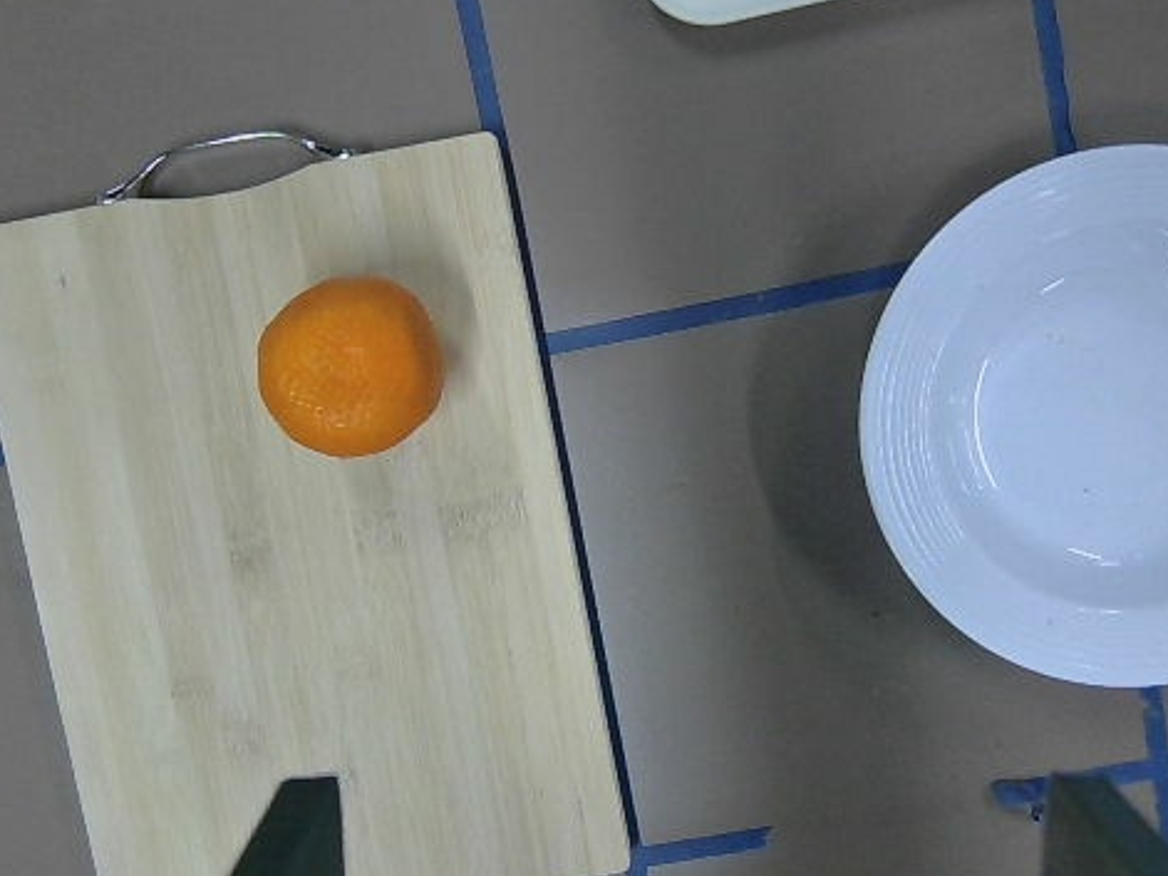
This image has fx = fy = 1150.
### Quick check: width of the orange?
6.9 cm.

### Looking at this photo, what's the depth of the orange?
43.1 cm.

